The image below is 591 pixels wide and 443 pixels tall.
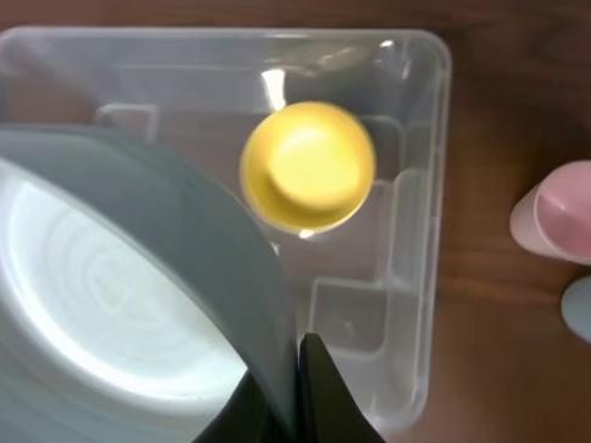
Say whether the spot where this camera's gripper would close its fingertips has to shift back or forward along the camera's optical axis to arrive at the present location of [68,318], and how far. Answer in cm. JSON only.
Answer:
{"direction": "forward", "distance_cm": 3.5}

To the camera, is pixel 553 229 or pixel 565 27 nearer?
pixel 553 229

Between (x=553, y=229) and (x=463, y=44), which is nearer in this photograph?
(x=553, y=229)

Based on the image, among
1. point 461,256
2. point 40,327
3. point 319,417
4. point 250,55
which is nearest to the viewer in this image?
point 319,417

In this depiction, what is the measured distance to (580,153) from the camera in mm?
383

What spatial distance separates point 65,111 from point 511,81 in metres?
0.455

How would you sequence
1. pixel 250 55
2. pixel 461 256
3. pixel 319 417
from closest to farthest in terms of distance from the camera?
1. pixel 319 417
2. pixel 250 55
3. pixel 461 256

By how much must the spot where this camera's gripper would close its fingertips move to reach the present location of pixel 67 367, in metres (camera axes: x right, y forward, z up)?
(-0.077, 0.040, -0.016)

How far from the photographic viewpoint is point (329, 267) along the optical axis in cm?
40.7

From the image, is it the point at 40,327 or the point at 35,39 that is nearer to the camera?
the point at 40,327

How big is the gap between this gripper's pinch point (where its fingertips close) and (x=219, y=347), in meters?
0.040

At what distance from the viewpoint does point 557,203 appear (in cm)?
32.6

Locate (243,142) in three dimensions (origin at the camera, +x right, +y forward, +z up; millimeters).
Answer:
(-56, 426, 85)

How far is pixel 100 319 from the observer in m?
0.129

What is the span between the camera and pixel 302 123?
1.218 feet

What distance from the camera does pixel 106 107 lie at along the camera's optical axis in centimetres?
46.7

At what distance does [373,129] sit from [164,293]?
1.112 feet

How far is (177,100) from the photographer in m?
0.430

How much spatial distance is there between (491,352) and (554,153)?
7.90 inches

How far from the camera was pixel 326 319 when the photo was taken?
0.401m

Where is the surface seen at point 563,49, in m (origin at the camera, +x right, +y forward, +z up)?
(0.266, 0.397, 0.171)

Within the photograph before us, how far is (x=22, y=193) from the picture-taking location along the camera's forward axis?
0.110m

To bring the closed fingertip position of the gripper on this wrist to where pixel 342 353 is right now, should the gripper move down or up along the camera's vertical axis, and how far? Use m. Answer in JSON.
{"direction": "down", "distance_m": 0.096}

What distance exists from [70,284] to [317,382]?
0.091 metres

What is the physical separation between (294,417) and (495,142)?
398 mm

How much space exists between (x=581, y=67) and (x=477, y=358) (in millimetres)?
302

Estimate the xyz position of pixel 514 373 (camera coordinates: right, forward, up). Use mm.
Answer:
(202, 369, -140)
